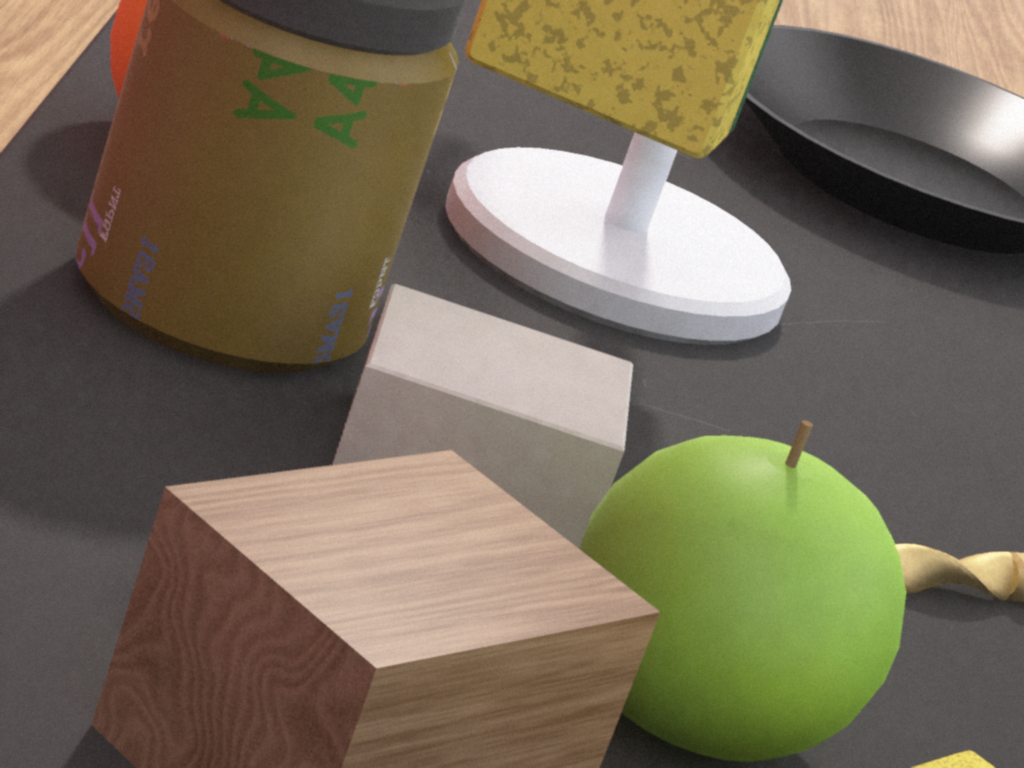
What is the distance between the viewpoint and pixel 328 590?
552 mm

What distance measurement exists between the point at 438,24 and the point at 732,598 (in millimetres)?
186

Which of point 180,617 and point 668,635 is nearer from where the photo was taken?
point 180,617

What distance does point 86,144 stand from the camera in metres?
0.860

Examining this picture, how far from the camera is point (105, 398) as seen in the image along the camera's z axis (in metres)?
0.719

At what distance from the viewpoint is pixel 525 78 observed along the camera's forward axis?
81.9 centimetres

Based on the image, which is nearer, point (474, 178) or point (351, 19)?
point (351, 19)

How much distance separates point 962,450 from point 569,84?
15.8 centimetres

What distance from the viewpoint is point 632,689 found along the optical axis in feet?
2.078

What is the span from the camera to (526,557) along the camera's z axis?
1.935 feet

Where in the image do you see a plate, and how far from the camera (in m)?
(897, 135), 1.115 m

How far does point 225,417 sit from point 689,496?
0.147 meters

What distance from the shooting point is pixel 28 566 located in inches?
25.03

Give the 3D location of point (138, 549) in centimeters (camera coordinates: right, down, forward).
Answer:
(-8.1, 3.6, 65.8)

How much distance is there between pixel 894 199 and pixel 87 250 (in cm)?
34.0

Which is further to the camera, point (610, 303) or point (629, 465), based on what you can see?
point (610, 303)

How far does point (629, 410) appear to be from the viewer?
0.814m

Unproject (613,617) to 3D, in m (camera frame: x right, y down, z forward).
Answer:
(0.019, 0.045, 0.579)
